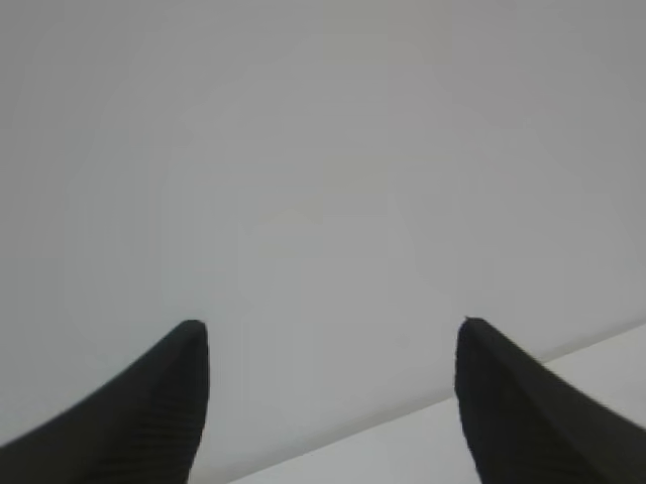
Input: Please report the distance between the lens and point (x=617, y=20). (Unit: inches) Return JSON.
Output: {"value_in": 21.1}
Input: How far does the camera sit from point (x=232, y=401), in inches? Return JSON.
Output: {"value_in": 20.7}
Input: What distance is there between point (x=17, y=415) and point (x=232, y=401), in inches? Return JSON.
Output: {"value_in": 7.7}
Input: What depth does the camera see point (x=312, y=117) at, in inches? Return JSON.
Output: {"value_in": 17.9}
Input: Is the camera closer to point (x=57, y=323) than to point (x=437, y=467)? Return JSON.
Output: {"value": true}
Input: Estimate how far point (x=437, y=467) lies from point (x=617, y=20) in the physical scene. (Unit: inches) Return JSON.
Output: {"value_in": 19.9}
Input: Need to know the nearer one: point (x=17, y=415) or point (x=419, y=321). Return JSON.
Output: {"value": "point (x=17, y=415)"}
